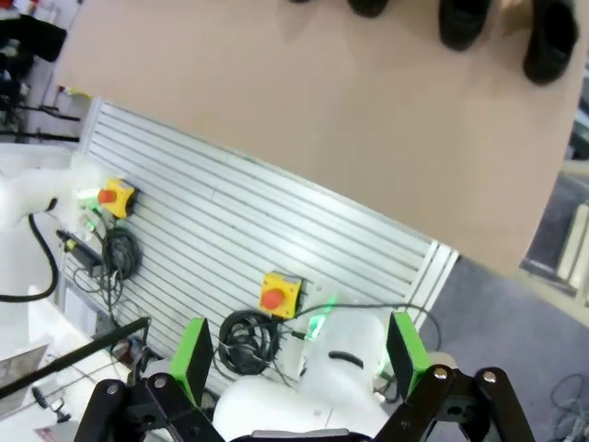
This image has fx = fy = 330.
What distance is the surface at [171, 119] from the camera at (inches)?
23.7 inches.
Estimate how far from the lens the surface at [75, 261] is. In inches, please.
35.3 inches.
What's the distance to the surface at [129, 63] from the camera position (inches)?
24.5 inches.
How far does the camera sit from the surface at [306, 329] (inches)?
27.1 inches.
